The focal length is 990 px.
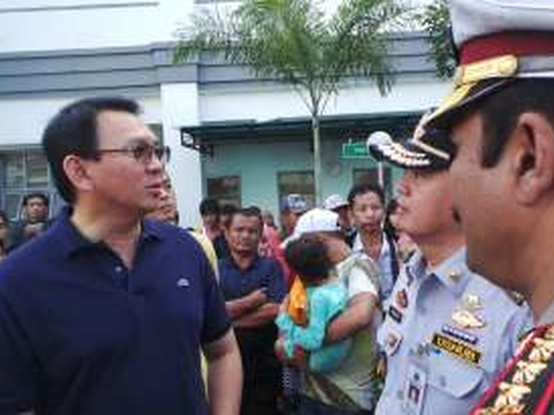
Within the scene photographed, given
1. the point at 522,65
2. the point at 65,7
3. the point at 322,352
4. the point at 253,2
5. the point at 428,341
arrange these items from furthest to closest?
the point at 65,7 → the point at 253,2 → the point at 322,352 → the point at 428,341 → the point at 522,65

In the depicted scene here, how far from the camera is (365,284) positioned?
4531 mm

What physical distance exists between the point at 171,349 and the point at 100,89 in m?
14.8

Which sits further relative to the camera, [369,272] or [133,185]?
[369,272]

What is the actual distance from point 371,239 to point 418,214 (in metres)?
3.05

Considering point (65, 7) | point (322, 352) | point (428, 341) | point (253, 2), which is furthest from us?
point (65, 7)

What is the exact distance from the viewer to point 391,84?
15.2 m

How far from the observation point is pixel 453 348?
8.26 feet

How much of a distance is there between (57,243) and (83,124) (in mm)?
359

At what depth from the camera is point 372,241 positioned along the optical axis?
5.90m

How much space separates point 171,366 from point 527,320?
3.03 ft

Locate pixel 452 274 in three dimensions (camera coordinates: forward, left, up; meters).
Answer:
(2.66, -0.47, -0.18)

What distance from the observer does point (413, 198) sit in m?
2.90

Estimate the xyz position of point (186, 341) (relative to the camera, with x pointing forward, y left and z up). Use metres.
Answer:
(2.66, 0.24, -0.36)

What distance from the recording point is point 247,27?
13.2 meters

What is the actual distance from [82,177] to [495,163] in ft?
5.83

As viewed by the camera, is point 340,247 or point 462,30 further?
point 340,247

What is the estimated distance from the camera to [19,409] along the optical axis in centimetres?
249

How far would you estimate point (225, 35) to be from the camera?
1382cm

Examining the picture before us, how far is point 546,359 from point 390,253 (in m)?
4.62

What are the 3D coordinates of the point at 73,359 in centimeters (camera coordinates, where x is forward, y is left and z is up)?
(248, 51, -38)

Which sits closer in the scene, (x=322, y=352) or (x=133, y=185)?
(x=133, y=185)

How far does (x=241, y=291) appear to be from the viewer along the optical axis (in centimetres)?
530
